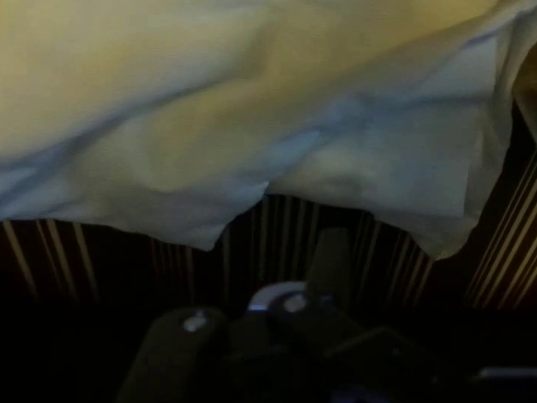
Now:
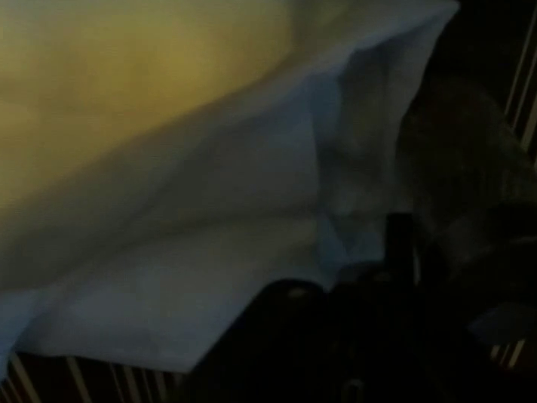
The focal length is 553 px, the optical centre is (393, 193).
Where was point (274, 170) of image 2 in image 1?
[473, 70]
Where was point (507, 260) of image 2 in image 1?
out of view
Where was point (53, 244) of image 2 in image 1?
[345, 104]
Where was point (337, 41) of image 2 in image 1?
out of view
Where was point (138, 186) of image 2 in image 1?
[408, 71]
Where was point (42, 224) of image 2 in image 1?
[345, 90]
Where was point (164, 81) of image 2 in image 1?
[419, 8]
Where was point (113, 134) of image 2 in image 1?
[384, 39]
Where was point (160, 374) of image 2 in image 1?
[285, 237]
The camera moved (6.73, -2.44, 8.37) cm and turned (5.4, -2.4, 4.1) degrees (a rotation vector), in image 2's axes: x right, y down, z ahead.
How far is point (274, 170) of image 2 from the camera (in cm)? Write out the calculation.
In image 1: (473, 70)
Lens distortion: small
Corrected for the turn = (473, 70) rotated by (-5.4, 2.4, -4.1) degrees = (488, 117)
Parallax in x = 488 − 274 = 214 px
Pixels from centre = 488 − 393 = 95 px
Depth = (focal length × move right − pixels from centre × move ahead) / parallax = (553 × 6.73 − 95 × 8.37) / 214 = (3721.69 − 795.15) / 214 = 2926.54 / 214 = 13.7 cm
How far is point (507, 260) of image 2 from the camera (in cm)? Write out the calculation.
In image 1: out of view, so can't triangulate
Depth ≈ 13.6 cm
